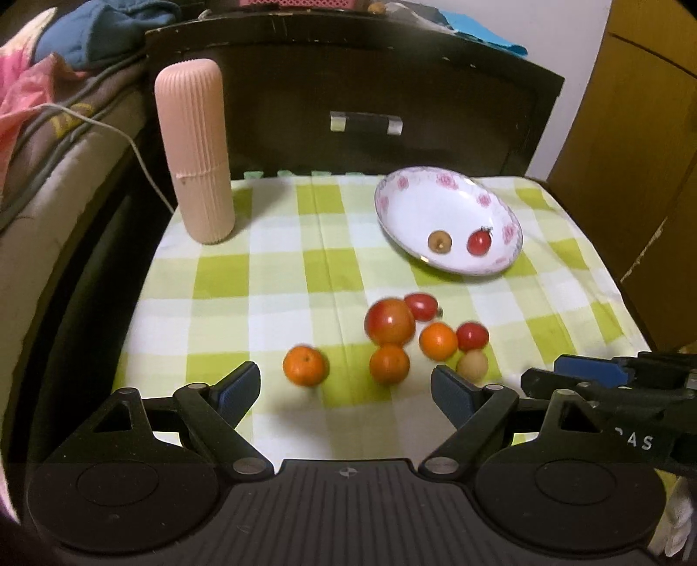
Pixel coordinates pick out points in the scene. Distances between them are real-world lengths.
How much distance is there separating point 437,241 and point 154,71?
396 mm

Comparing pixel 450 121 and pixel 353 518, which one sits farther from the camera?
pixel 450 121

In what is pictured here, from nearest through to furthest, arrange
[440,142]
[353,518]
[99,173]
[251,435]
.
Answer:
[353,518]
[251,435]
[99,173]
[440,142]

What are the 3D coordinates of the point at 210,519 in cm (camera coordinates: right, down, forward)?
(-2.4, 3.9, 4.2)

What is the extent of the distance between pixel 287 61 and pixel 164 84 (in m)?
0.17

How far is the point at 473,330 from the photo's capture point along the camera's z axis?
27.0 cm

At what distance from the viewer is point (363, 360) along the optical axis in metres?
0.27

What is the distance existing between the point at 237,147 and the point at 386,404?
355 mm

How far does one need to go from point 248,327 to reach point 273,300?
0.122 feet

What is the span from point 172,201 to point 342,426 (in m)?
0.33

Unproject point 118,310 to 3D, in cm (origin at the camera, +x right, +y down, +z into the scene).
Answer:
(-22.9, 1.6, 26.5)

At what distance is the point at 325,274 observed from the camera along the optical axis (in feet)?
1.06

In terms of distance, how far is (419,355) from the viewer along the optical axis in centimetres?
28.1

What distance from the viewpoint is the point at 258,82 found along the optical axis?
1.027ft

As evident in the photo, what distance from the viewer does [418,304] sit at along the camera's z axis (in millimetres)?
289

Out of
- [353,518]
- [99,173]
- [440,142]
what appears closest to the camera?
[353,518]

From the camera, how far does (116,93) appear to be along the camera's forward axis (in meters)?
0.24

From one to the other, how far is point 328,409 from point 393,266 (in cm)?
16.8

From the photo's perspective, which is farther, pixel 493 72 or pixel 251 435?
pixel 493 72

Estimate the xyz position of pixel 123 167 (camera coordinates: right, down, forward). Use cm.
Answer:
(-26.5, -15.0, 29.5)

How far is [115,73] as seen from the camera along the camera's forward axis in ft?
0.76

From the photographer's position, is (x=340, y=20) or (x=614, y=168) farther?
(x=614, y=168)

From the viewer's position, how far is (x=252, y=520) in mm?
43
